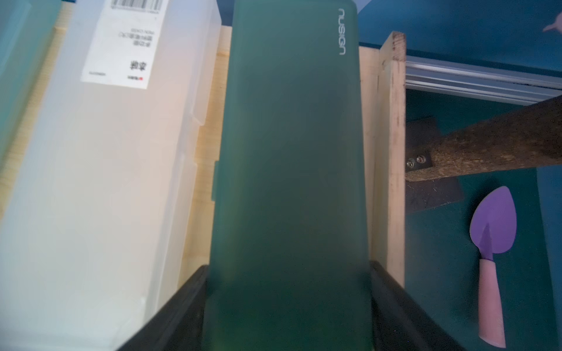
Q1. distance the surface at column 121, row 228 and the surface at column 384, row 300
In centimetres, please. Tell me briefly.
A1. 11.5 cm

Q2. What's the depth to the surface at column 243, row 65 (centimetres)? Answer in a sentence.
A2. It's roughly 9.9 cm from the lens.

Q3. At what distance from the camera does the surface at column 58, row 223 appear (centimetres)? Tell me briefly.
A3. Roughly 9.0 cm from the viewpoint.

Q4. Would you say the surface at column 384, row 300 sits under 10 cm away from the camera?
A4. Yes.

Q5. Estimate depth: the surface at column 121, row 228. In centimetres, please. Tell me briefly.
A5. Roughly 9.0 cm.

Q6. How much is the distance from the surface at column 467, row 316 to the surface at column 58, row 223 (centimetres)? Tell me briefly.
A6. Best guess: 48.5 cm.

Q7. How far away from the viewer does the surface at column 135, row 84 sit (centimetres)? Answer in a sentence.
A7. The surface at column 135, row 84 sits about 10.3 cm away.

